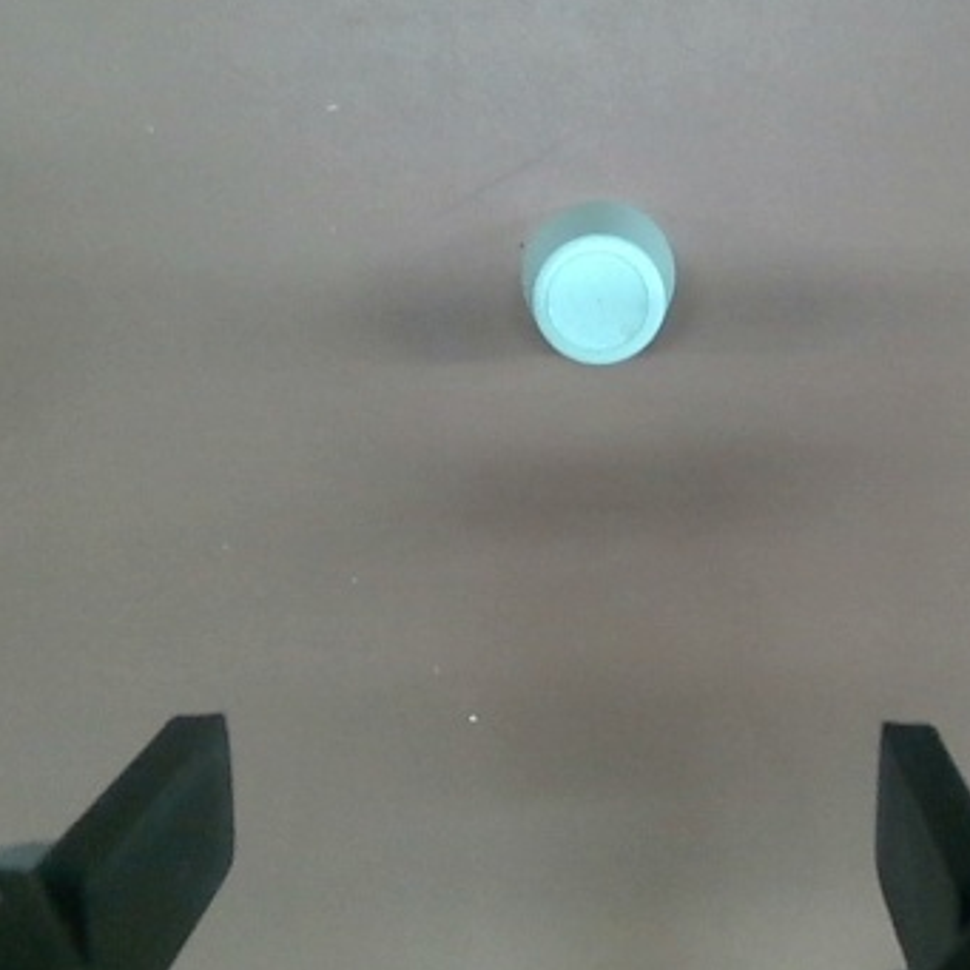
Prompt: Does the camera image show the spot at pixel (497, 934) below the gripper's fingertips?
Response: Yes.

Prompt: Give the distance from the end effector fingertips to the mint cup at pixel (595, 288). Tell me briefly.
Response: Something like 313 mm.

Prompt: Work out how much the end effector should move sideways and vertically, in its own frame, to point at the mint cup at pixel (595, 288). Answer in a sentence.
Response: Shift 4 mm left and 50 mm up.

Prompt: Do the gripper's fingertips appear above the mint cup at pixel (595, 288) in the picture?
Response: No.

